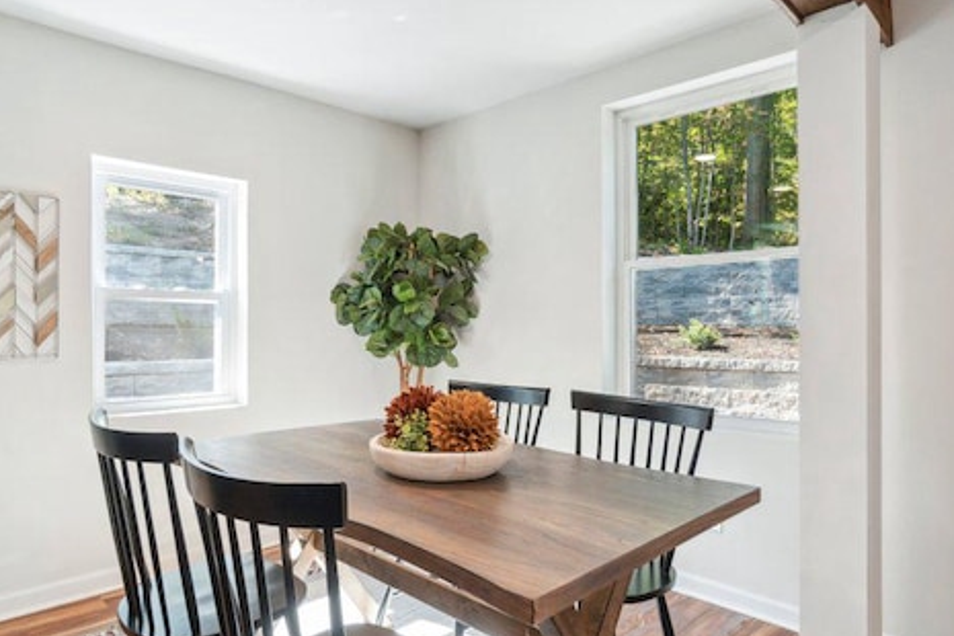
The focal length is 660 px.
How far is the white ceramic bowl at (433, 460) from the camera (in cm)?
167.8
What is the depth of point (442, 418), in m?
1.717
